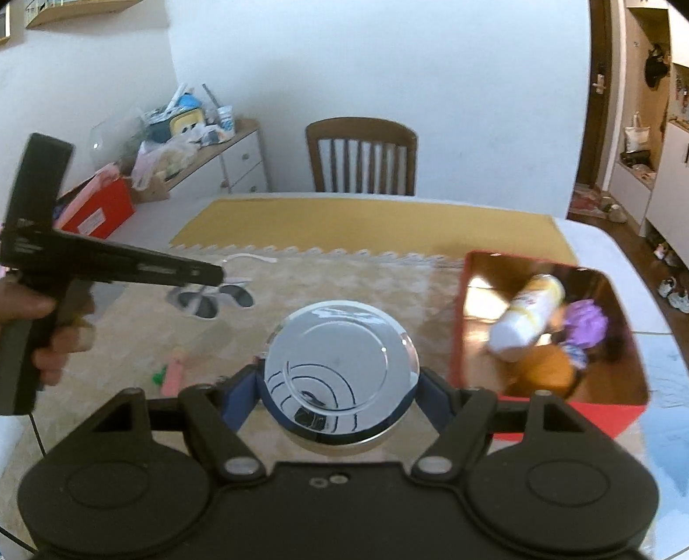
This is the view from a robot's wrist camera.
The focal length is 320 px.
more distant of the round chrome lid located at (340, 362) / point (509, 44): Point (509, 44)
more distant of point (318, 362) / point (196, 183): Point (196, 183)
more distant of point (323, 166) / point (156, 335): Point (323, 166)
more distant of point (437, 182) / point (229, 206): Point (437, 182)
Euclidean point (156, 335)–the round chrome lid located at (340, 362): 13.2in
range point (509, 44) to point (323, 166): 34.5in
